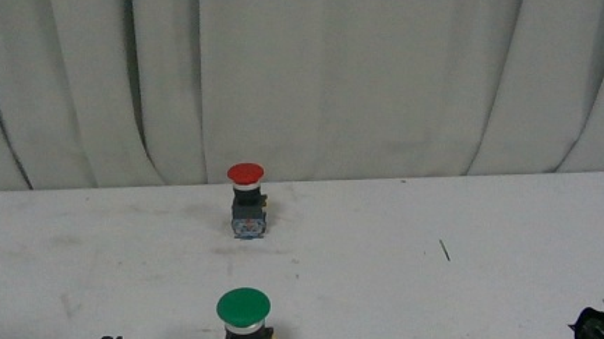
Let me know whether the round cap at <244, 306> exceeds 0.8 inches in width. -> Yes.
